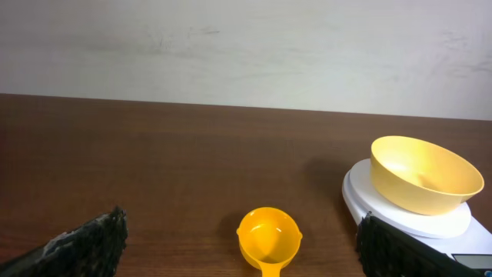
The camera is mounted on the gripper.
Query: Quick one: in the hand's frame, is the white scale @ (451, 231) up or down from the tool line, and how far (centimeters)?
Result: down 14.5
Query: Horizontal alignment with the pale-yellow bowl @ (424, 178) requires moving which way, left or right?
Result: right
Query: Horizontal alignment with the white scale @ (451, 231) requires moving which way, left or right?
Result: right
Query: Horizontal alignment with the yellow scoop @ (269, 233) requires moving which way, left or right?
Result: right
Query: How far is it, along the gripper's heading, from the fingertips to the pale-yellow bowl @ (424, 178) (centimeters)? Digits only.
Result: 21.1
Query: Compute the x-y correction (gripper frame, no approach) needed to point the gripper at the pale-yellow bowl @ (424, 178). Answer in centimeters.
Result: right 24.5, down 12.5
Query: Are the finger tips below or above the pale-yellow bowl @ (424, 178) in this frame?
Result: below
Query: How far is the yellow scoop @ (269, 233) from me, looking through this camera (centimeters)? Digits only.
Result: 28.3
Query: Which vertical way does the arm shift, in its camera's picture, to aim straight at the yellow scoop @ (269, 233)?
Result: down
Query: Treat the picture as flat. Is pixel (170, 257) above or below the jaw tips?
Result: below
